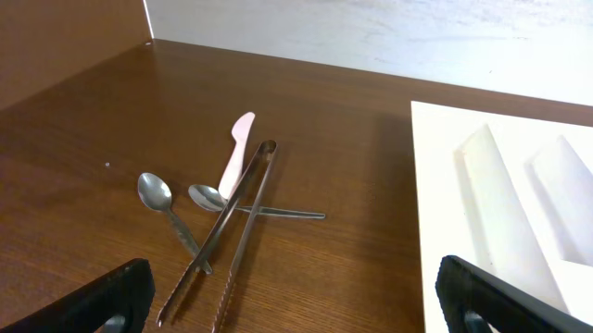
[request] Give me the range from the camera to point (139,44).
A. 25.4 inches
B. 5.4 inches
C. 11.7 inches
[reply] A. 25.4 inches
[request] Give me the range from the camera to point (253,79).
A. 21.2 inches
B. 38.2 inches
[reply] A. 21.2 inches
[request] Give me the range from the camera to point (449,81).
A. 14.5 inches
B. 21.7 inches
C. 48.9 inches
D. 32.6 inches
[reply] B. 21.7 inches
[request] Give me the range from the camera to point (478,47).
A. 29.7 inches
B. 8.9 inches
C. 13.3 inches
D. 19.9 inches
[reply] D. 19.9 inches
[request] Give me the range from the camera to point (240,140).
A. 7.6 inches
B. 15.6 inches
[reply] B. 15.6 inches
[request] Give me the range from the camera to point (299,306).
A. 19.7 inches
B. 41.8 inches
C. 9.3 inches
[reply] C. 9.3 inches
